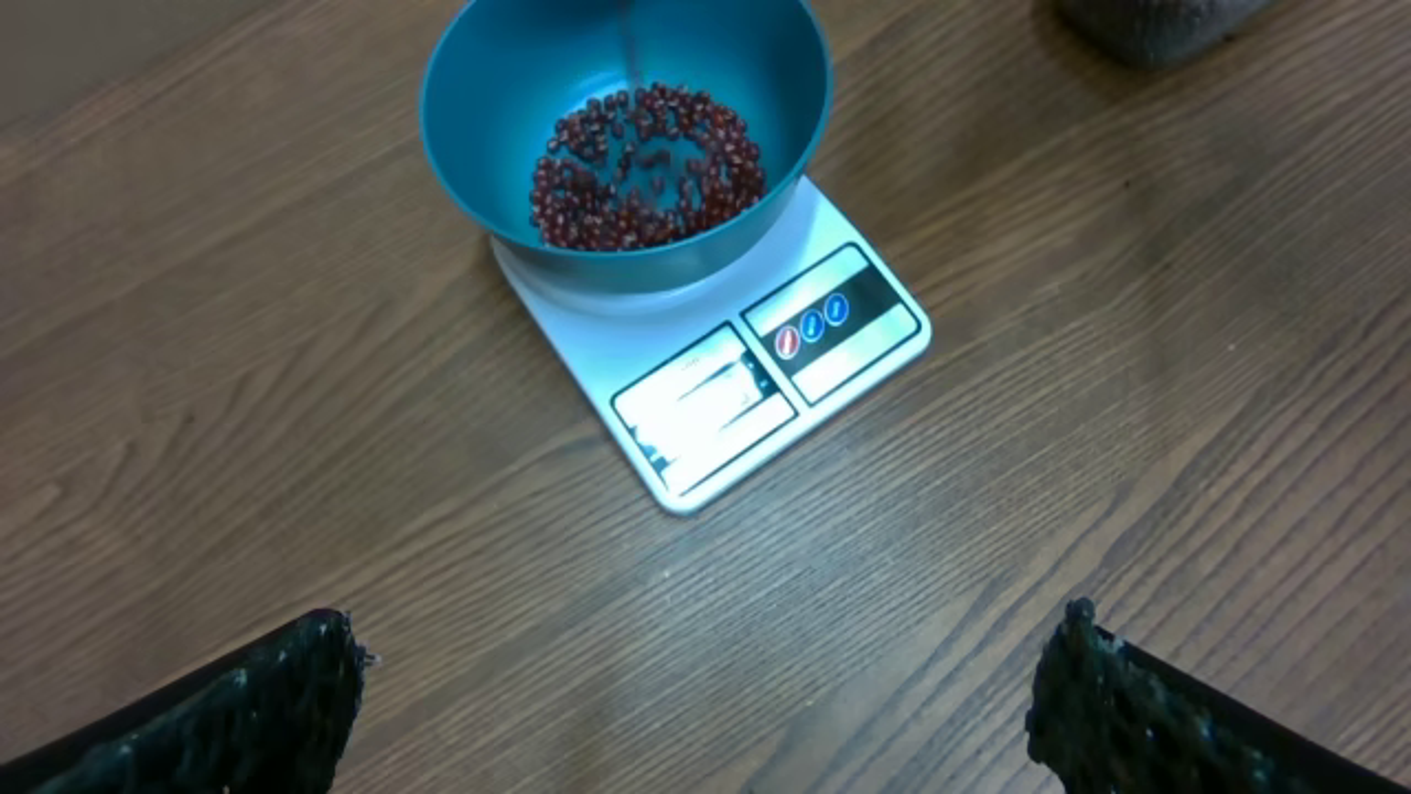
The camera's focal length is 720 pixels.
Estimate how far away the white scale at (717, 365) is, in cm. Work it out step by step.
Real size ≈ 15.1 cm
Opposite edges: (580, 387), (841, 213)
Apparent size = √((841 - 580)² + (387 - 213)²) = 314 px
Depth = focal length × real size / apparent size = 720 × 15.1 / 314 = 34.6 cm
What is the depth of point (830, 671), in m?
0.298
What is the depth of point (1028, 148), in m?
0.386
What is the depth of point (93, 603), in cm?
32.8
